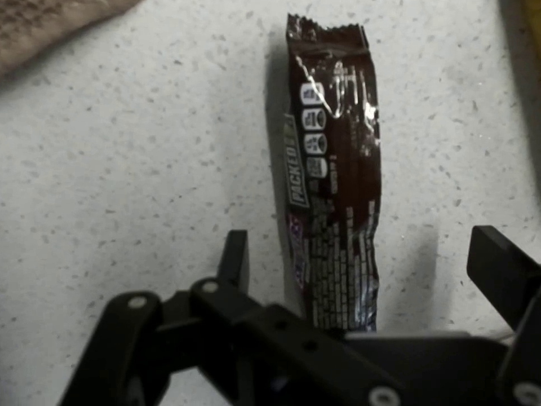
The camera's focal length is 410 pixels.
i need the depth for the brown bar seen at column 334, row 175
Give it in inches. 5.7 inches
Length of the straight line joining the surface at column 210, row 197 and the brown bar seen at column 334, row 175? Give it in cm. 6.3 centimetres
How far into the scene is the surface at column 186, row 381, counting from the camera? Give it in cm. 22.0 centimetres
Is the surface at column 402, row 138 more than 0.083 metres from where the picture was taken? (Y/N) Y
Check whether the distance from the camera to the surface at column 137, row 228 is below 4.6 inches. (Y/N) N
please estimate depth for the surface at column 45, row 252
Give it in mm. 196 millimetres
